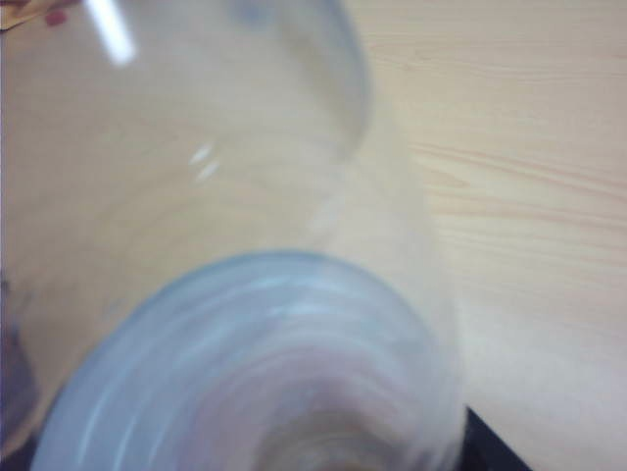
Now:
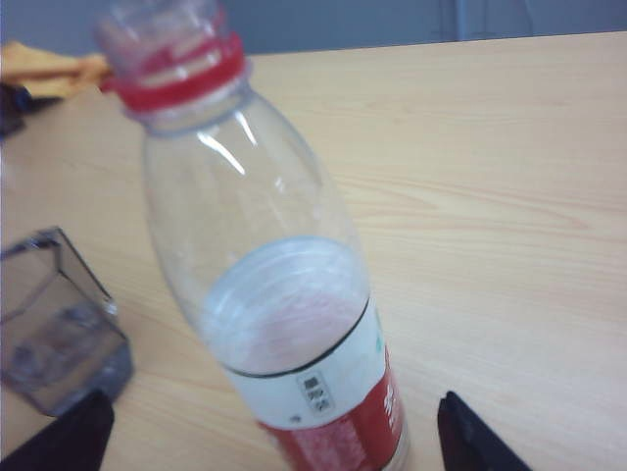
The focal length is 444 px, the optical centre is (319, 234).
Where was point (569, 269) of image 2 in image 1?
out of view
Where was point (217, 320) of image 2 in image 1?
moved
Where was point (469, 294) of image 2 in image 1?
[523, 318]
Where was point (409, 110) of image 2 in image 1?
[423, 55]
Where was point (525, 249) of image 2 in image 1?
[598, 253]
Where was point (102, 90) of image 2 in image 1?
[50, 22]
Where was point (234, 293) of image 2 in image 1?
moved
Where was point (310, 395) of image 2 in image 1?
out of view
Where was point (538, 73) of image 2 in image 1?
[585, 16]
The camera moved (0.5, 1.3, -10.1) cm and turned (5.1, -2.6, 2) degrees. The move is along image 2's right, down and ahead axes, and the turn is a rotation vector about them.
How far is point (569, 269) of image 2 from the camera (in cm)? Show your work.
Match in image 1: out of view, so can't triangulate
Estimated depth ≈ 30.0 cm
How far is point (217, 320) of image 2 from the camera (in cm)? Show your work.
Match in image 1: it moved, so can't triangulate
Estimated depth ≈ 13.4 cm
